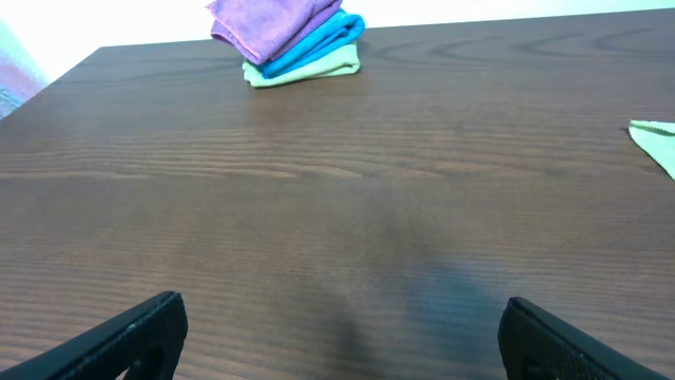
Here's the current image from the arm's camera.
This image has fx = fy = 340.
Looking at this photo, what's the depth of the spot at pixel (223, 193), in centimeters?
32.5 centimeters.

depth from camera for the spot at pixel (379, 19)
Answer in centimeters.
56.3 centimeters.

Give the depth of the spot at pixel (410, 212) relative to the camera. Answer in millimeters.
285 millimeters.

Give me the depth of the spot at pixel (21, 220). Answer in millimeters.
330 millimeters.

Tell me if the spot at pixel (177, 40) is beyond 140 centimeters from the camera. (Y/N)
N.

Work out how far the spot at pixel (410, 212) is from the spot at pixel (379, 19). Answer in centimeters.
40.9 centimeters.

